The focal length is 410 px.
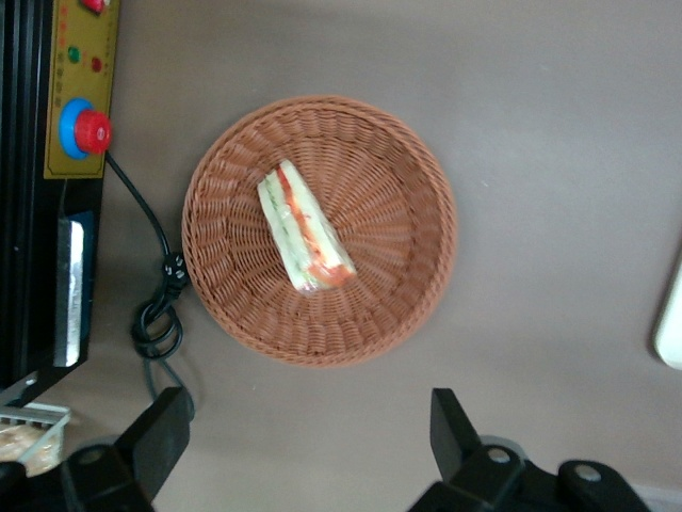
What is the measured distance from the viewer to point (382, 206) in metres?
0.473

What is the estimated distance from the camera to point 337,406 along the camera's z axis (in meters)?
0.546

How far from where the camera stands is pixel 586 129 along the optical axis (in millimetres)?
476

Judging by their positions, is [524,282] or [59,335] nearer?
[59,335]

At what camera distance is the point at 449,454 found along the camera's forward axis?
121mm

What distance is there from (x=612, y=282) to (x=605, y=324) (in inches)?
2.23

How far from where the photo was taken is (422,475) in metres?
0.569

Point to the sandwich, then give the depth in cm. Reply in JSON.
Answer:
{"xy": [304, 226], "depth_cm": 39.7}

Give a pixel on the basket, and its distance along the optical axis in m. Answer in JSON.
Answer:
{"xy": [415, 267], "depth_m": 0.481}

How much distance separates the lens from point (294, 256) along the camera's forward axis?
1.267 feet

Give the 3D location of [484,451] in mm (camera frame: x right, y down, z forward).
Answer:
(36, 49, 106)

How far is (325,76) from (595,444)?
59.4 centimetres

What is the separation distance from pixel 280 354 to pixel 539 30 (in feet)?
1.518

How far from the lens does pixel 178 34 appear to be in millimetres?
449

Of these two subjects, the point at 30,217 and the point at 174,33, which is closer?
the point at 30,217

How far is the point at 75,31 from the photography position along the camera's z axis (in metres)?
0.368

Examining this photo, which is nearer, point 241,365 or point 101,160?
point 101,160

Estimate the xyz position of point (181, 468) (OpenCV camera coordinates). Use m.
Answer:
(-0.222, 0.284, 0.562)

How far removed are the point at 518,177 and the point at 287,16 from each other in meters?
0.318
